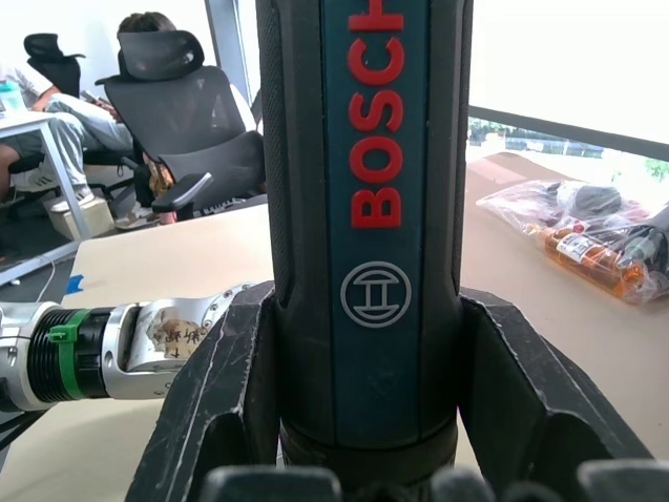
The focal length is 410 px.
How far from the spot at pixel <466, 95> is the spot at pixel <196, 388>? Answer in inches. Just the number. -> 2.4
what depth is the spot at pixel <403, 316> at
Answer in inches. Just the number. -> 2.7
quick q: the spot at pixel <466, 95> farther from cam than the spot at pixel <108, 254>? -> no
Tell me how far into the scene the spot at pixel <450, 161> sits, measured from the camera. Answer in inches. Just the number. -> 2.5
Please tell me the depth of the spot at pixel <196, 388> as seen from the camera. Answer in inches. Just the number. -> 2.3
the depth at the spot at pixel <61, 356>? Answer in inches. Just the number. -> 9.3
Can you tell how far the spot at pixel <243, 319> is from the camera? Answer in inches. Just the number. -> 2.7
